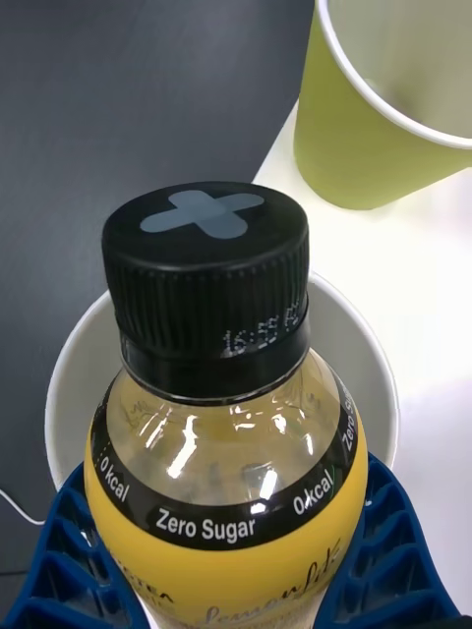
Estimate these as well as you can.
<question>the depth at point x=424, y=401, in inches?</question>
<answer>The depth is 18.0 inches.</answer>
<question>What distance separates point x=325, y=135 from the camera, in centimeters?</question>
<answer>I'd estimate 32.0 centimeters.</answer>
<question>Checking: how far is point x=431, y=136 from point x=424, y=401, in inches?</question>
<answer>The distance is about 12.9 inches.</answer>
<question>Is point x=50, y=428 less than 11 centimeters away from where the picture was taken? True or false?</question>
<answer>false</answer>
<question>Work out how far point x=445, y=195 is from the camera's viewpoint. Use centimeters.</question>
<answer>46.4 centimeters from the camera.</answer>
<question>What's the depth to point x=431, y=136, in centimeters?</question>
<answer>Its depth is about 22.7 centimeters.</answer>
